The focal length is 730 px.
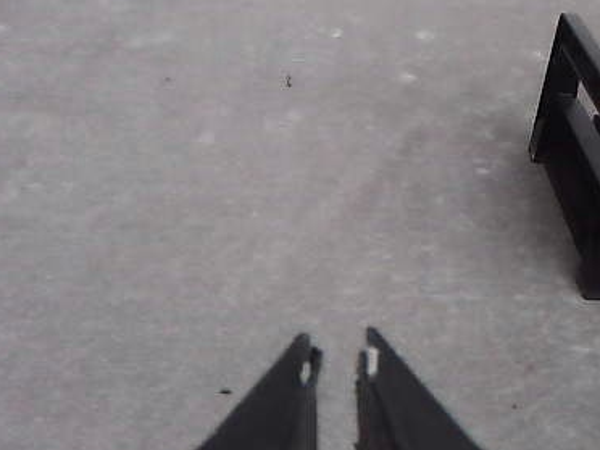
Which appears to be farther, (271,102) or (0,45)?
(0,45)

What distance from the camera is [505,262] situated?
32.1 centimetres

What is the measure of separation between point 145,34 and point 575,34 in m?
0.306

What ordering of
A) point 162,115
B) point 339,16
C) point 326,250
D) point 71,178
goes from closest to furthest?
point 326,250 < point 71,178 < point 162,115 < point 339,16

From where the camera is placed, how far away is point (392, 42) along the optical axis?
516 mm

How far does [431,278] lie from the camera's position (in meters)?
0.312

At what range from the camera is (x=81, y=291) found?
30.6 cm

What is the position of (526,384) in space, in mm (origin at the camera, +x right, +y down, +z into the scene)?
(82, 58, 266)

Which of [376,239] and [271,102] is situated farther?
[271,102]

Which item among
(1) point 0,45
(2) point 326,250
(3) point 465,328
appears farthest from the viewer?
(1) point 0,45

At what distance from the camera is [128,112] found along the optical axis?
0.428 m

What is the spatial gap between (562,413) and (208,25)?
0.389 metres

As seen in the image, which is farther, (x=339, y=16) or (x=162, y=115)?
(x=339, y=16)

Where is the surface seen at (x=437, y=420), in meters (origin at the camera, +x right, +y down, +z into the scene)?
(0.018, 0.025, 0.096)

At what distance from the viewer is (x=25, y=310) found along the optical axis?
11.68 inches

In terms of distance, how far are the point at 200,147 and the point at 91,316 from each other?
0.431ft

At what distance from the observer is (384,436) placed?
93 millimetres

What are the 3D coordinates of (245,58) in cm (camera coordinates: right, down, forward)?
(-3.7, -11.2, 49.1)

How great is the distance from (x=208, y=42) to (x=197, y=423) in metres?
0.324

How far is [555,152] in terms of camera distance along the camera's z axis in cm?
36.9

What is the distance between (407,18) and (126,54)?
213 mm

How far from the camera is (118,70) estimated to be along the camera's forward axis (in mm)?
474

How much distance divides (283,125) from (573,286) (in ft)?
0.611
